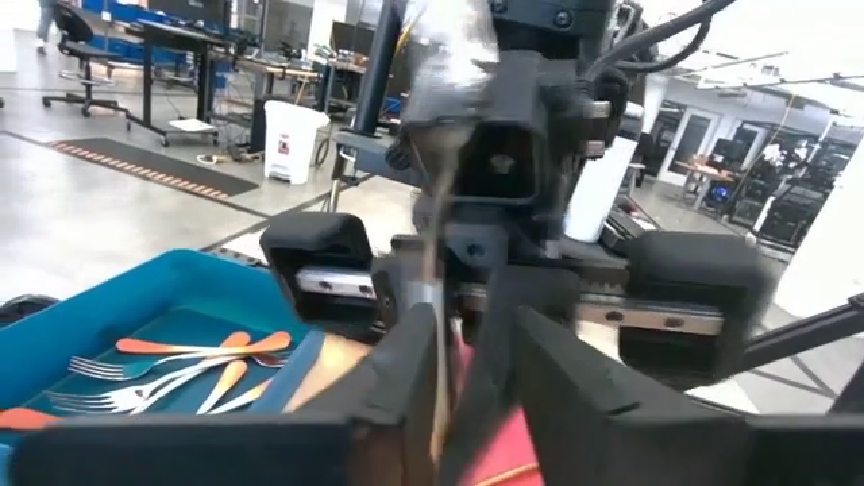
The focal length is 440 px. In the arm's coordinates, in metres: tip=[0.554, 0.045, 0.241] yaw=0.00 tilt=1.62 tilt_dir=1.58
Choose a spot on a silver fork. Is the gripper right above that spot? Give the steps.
Silver fork: at (100, 370)
Where the gripper would land: (432, 464)
Gap right in the picture ≈ -0.246 m
Gap up in the picture ≈ 0.217 m
Picture right, in the arm's axes = (cos(yaw), sin(yaw)) = (cos(0.00), sin(0.00)) = (1.000, 0.000)
Picture up, in the arm's axes = (-sin(yaw), cos(yaw)) = (0.000, 1.000)
Move = gap right × picture right + gap up × picture up = -0.246 × (1.000, 0.000) + 0.217 × (0.000, 1.000) = (-0.246, 0.217) m
Goal = tip + move = (0.554, 0.045) + (-0.246, 0.217) = (0.308, 0.262) m
Distance to move = √((-0.246)² + 0.217²) = 0.328 m
Lined up (within 0.02 m)? 0.328 ≥ 0.02, so no
